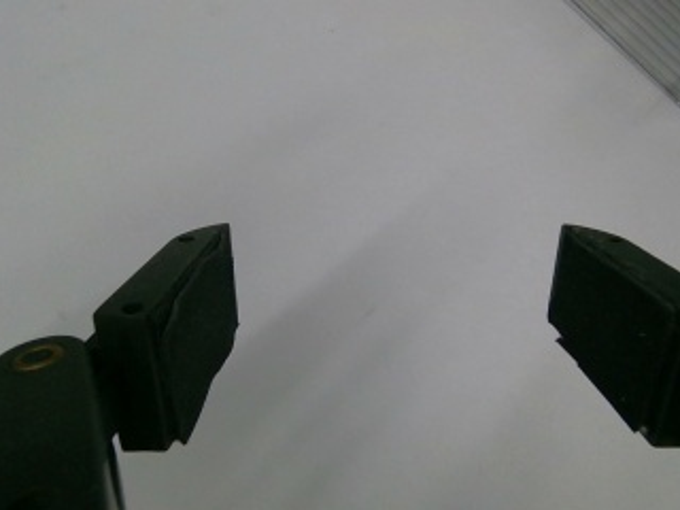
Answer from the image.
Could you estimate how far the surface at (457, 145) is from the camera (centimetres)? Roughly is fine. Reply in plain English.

The depth of the surface at (457, 145) is 22 cm.

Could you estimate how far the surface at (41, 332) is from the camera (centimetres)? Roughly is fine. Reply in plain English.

The depth of the surface at (41, 332) is 16 cm.

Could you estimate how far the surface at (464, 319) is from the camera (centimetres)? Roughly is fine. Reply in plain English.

The depth of the surface at (464, 319) is 19 cm.

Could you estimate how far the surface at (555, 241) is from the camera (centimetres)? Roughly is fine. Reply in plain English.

The depth of the surface at (555, 241) is 21 cm.

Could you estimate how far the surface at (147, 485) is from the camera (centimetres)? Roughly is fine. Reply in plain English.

The depth of the surface at (147, 485) is 15 cm.

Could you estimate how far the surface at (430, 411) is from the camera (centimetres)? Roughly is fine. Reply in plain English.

The depth of the surface at (430, 411) is 18 cm.

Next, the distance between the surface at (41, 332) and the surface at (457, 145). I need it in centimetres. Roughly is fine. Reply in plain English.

Measured point to point, the surface at (41, 332) and the surface at (457, 145) are 19 cm apart.

